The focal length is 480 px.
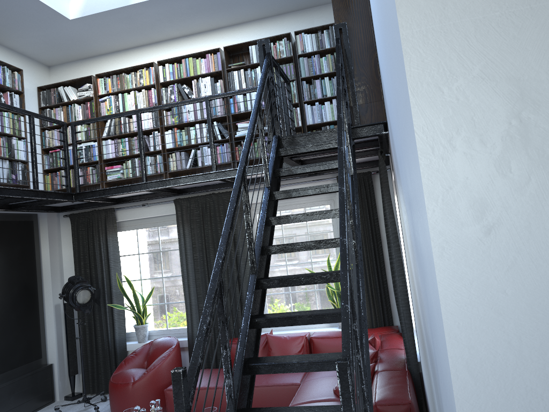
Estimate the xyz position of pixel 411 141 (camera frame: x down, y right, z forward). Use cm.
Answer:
(-11, 34, 120)

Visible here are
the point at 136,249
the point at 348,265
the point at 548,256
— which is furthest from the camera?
the point at 136,249

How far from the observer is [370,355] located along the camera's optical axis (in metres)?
4.16

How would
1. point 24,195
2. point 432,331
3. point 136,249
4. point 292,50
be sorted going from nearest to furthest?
point 432,331 < point 24,195 < point 292,50 < point 136,249

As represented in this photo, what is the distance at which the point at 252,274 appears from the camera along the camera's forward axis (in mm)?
2613

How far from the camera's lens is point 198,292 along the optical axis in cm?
588

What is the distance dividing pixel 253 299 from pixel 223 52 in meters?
4.22

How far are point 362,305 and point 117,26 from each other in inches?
195

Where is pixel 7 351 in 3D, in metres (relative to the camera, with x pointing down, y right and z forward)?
(1.92, -3.12, 5.55)

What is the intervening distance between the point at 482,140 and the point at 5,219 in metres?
6.07

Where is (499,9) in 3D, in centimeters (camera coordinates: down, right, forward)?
(-38, 48, 102)

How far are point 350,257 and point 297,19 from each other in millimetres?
4439

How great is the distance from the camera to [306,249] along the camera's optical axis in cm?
276

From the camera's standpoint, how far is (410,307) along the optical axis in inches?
200

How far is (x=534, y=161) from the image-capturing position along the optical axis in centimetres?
98

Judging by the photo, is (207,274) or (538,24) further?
(207,274)

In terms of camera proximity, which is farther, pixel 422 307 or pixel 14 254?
pixel 14 254

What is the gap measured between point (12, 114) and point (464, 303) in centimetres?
587

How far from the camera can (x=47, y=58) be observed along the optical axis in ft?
21.4

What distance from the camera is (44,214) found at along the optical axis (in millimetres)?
6344

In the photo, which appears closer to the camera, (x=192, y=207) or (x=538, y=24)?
(x=538, y=24)

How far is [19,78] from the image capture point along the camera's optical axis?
5.80 meters

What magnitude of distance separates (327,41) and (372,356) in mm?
3501
